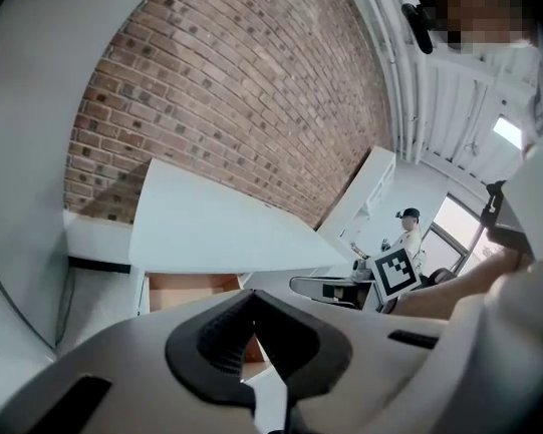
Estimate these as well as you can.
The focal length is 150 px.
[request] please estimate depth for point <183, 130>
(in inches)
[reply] 22.3 inches
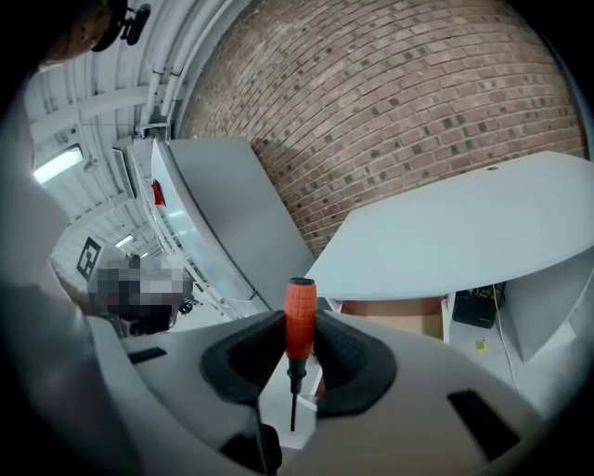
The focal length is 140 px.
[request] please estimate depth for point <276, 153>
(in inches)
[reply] 32.5 inches
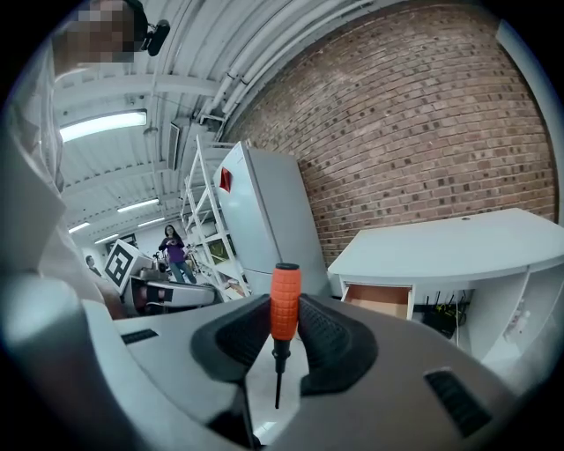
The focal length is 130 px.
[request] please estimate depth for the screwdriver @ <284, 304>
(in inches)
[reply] 3.8 inches
